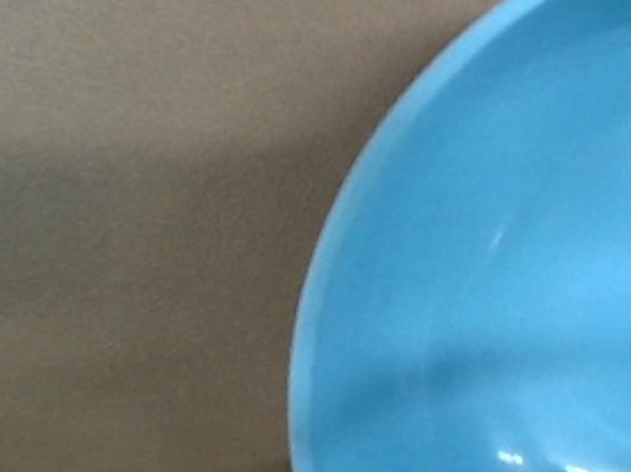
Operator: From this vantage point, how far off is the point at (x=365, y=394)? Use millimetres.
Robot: 138 mm
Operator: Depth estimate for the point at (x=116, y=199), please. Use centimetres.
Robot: 17.0 cm
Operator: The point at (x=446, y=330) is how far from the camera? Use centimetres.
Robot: 15.6 cm
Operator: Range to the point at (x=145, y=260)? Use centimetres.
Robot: 17.1 cm
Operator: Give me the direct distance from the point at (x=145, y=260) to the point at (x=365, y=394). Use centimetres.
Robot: 5.5 cm
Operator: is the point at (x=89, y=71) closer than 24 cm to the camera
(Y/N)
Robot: Y
